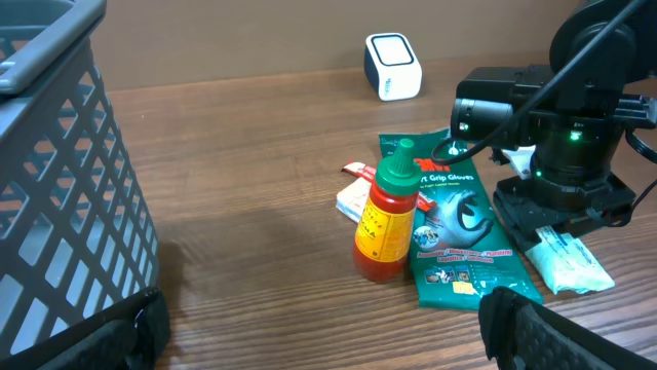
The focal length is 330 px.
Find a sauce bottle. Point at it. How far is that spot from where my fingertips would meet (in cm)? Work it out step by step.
Where the fingertips would meet: at (326, 304), depth ≈ 9.5 cm
Sauce bottle: at (384, 230), depth ≈ 32.2 cm
Ahead = object depth − fingertip depth = 32.2 − 9.5 = 22.7 cm
Right of the fingertips ≈ 5.3 cm
Down from the fingertips ≈ 0.9 cm
Straight-line distance = √(ahead² + right² + down²) = √(22.7² + 5.3² + 0.9²) = 23.3 cm
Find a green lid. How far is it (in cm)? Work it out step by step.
Location: (397, 171)
Edges: (398, 144), (398, 195)
Span in the image = 195 − 144 = 51 px
Actual span ≈ 4.4 cm
Distance from the camera = focal length × actual span / span in the image = 330 × 4.4 / 51 = 28.5 cm
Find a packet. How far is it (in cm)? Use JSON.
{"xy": [466, 262], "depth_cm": 38.5}
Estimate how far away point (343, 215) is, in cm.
45.3
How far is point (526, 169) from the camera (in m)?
0.362
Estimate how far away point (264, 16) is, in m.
0.642
